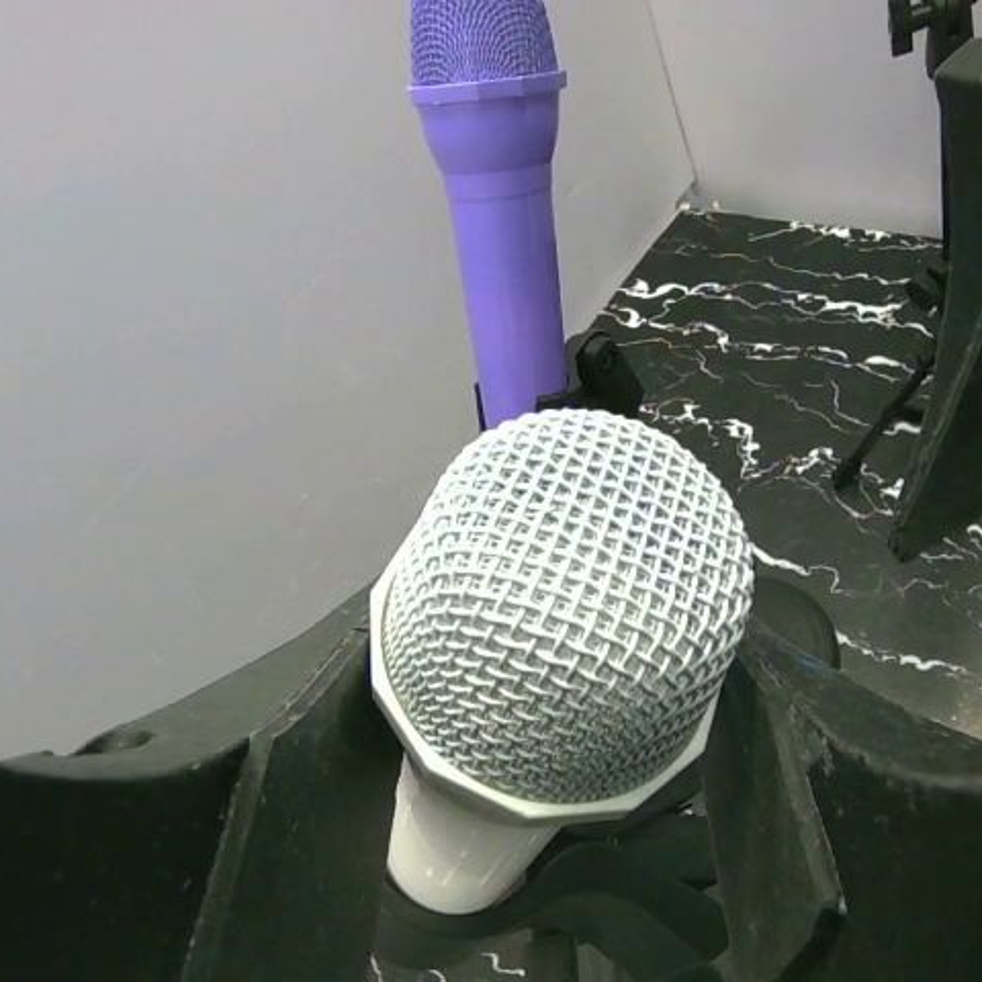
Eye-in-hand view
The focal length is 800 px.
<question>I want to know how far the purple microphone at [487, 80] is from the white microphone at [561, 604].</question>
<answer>About 19.6 cm.</answer>
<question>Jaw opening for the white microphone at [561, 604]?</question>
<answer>About 4.8 cm.</answer>
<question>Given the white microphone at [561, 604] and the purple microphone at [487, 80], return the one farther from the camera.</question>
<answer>The purple microphone.</answer>
